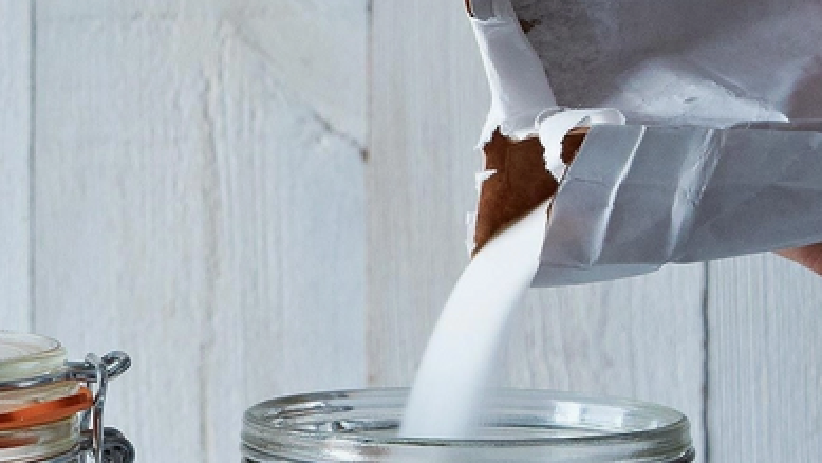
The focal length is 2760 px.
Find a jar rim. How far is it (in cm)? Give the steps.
Location: (463, 459)
Endpoints: (244, 438), (692, 442)
Size in the image = sqrt((692 - 244)^2 + (442 - 438)^2) = 448 px
Actual size: about 9.5 cm
Depth = focal length * actual size / size in the image = 2760 * 9.5 / 448 = 58.5 cm
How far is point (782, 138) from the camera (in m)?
0.564
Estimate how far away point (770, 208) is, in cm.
57.0
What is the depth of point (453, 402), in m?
0.606
